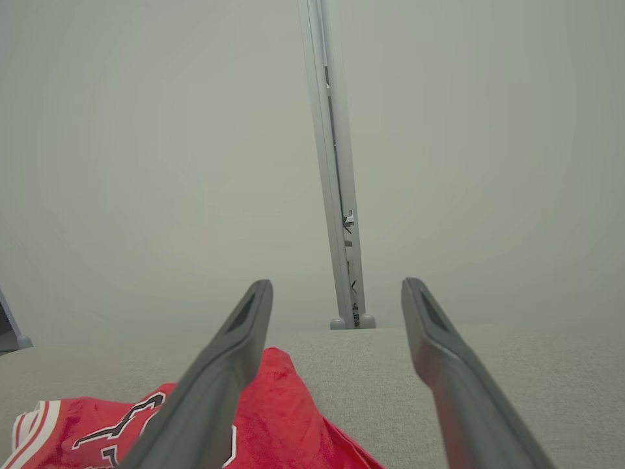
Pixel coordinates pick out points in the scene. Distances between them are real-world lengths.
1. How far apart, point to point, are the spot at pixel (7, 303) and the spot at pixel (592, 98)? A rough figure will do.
roughly 1.52 m
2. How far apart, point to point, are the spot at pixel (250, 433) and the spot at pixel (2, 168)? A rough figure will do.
roughly 0.98 m
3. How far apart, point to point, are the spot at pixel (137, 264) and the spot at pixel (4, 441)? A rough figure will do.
roughly 0.53 m
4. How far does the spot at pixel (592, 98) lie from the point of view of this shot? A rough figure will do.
roughly 0.57 m
